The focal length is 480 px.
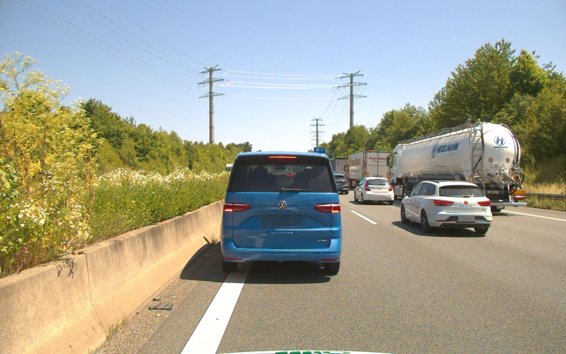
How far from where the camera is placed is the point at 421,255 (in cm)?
943

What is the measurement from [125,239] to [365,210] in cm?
1699

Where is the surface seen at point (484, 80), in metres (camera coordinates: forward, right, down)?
(51.10, 21.10, -9.60)

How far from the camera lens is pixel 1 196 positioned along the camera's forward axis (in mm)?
3836

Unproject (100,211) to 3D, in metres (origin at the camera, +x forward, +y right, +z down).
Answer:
(6.36, -2.50, 0.47)

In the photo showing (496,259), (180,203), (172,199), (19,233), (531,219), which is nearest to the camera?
(19,233)

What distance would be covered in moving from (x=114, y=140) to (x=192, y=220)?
72.2m

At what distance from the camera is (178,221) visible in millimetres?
8000

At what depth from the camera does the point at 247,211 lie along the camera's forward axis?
274 inches

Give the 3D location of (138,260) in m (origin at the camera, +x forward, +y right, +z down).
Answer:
(5.83, -1.82, 1.01)

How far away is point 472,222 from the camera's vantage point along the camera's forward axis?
1233 cm

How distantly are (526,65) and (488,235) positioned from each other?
1711 inches

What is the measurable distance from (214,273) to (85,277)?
3.39 meters

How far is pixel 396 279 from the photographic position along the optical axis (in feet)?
23.8

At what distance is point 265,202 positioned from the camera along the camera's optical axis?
22.7ft

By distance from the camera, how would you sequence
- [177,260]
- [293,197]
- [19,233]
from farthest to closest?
[177,260]
[293,197]
[19,233]

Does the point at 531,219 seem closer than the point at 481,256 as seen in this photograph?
No

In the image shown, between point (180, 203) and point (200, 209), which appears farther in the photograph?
point (200, 209)

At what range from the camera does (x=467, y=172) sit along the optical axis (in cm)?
2051

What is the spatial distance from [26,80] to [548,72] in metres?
57.5

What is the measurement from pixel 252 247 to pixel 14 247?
3.65m

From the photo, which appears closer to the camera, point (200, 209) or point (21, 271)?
point (21, 271)

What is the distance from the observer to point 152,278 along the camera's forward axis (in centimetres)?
599
